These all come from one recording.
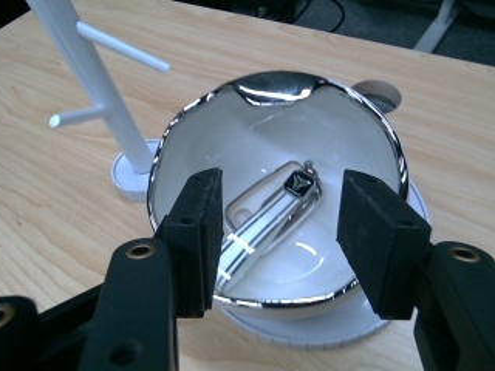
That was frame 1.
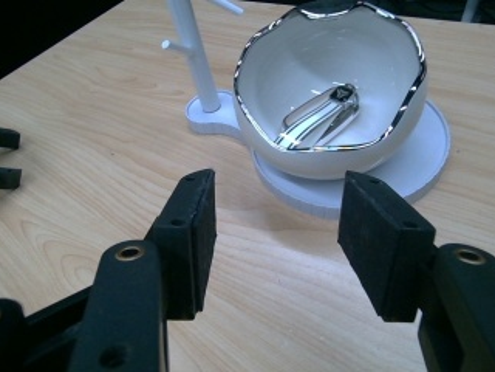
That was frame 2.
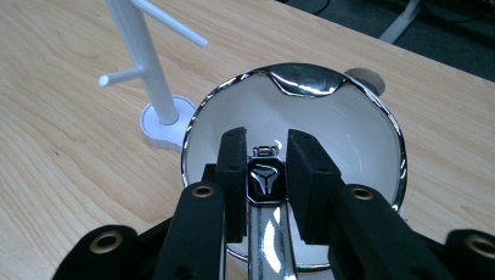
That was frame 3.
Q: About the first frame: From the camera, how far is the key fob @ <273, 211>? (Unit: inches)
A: 7.9 inches
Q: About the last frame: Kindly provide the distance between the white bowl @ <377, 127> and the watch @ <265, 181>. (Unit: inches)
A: 4.0 inches
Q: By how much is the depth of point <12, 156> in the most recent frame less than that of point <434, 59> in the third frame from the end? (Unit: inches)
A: 2.8 inches
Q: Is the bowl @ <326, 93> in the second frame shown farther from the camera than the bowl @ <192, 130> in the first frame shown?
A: yes
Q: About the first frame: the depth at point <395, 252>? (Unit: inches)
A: 2.9 inches
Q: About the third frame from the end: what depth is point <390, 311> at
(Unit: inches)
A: 3.1 inches
